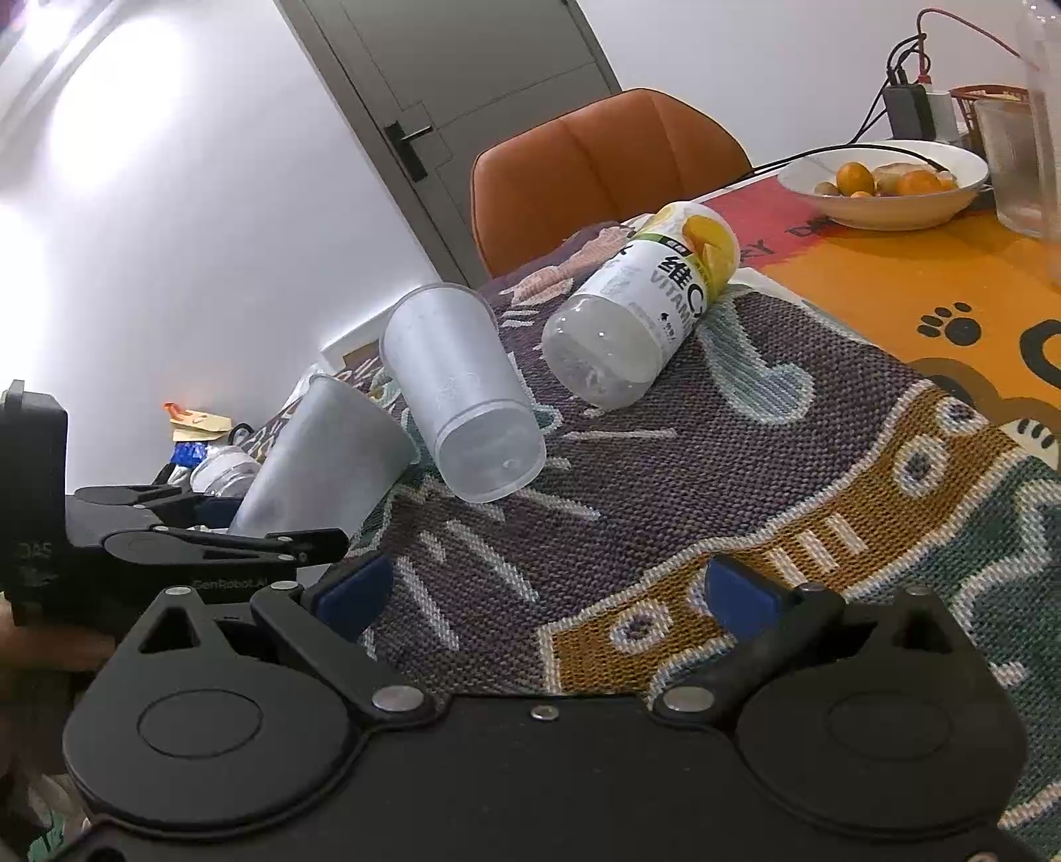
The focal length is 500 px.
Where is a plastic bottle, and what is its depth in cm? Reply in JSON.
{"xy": [621, 327], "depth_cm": 22.7}
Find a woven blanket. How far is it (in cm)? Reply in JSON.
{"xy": [782, 444], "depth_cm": 18.7}
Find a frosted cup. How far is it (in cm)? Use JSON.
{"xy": [439, 345], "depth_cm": 26.7}
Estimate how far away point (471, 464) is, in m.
0.227
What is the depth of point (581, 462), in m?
0.234
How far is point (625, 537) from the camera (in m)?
0.187
